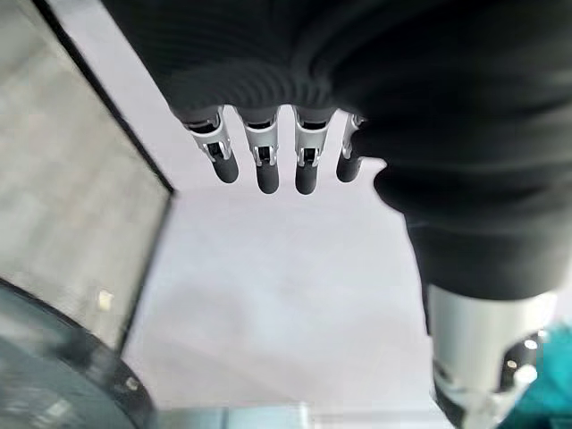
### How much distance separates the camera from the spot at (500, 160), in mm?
The camera is 64 mm from the spot at (500, 160).

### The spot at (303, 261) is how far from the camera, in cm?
Looks like 108 cm.

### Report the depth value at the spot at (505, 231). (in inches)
Depth: 3 in.

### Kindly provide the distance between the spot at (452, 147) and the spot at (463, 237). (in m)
Roughly 0.03 m in a straight line.

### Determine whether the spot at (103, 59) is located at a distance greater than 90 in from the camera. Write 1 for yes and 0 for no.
0

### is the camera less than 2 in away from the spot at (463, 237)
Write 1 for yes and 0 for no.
0

